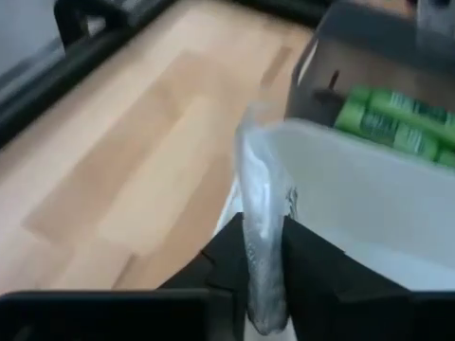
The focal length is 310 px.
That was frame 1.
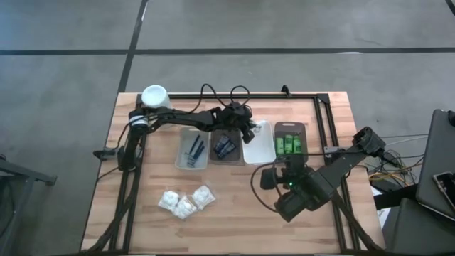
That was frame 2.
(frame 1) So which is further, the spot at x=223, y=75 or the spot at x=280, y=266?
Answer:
spot at x=223, y=75
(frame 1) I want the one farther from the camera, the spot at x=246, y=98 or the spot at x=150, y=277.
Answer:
spot at x=246, y=98
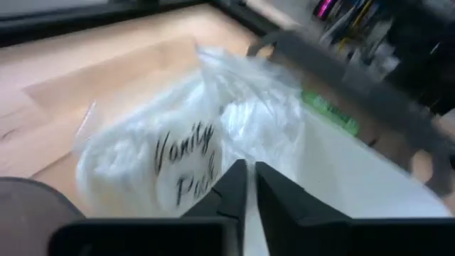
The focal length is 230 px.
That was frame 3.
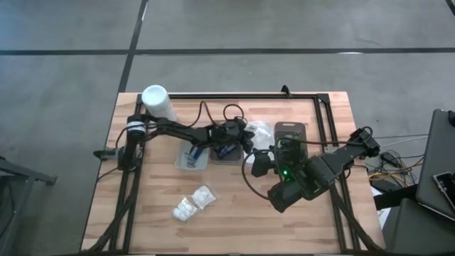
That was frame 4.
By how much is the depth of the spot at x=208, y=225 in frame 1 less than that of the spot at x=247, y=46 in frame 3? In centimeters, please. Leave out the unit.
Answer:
17.7
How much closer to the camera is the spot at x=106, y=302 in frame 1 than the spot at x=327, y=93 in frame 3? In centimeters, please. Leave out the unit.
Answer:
29.0
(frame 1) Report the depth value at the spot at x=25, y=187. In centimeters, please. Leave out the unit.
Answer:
21.4
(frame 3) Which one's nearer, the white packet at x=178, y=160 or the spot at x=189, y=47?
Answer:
white packet at x=178, y=160
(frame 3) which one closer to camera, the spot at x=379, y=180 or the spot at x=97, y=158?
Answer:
spot at x=97, y=158
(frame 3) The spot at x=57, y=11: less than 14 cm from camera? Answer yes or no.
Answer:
no
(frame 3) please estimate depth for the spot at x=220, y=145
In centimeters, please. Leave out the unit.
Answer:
13.2
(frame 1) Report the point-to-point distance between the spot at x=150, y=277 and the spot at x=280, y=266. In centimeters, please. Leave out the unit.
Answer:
12.0
